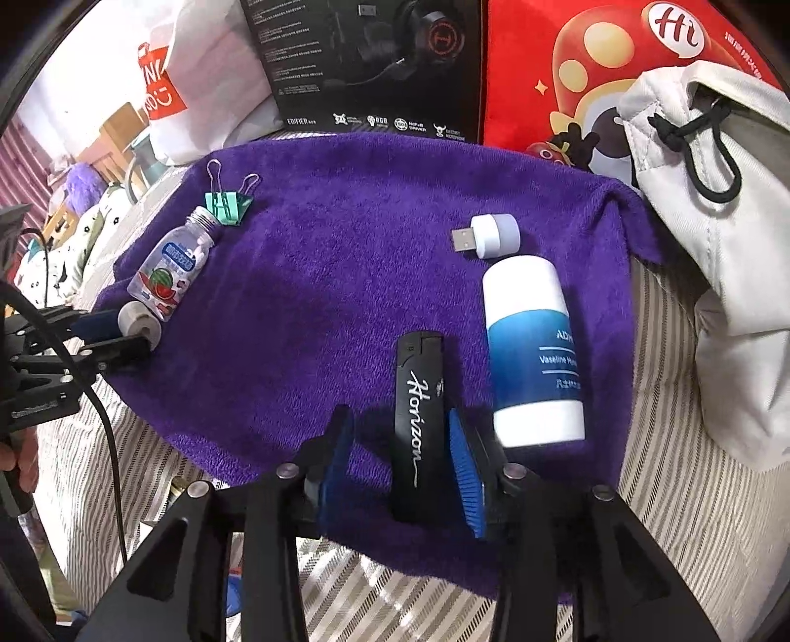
[INFO] the black lighter grip opening: 0.020 meters.
[INFO] distance from camera to the lotion bottle: 0.098 meters.
[INFO] the USB light vs the black lighter farther: The USB light.
